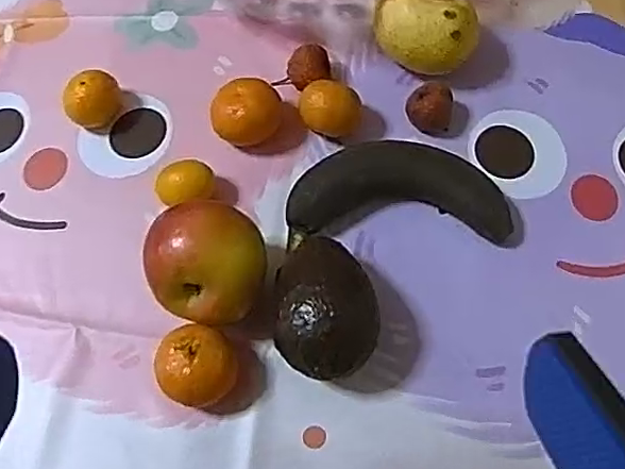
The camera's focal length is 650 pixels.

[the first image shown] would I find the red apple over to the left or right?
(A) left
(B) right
A
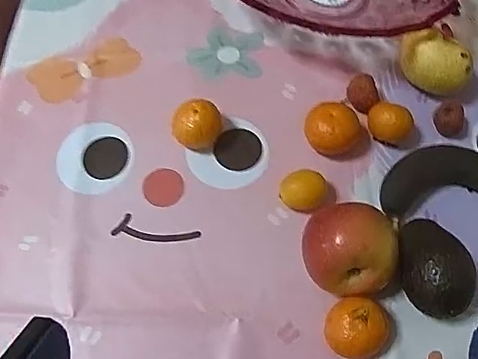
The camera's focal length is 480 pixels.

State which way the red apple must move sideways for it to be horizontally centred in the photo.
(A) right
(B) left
B
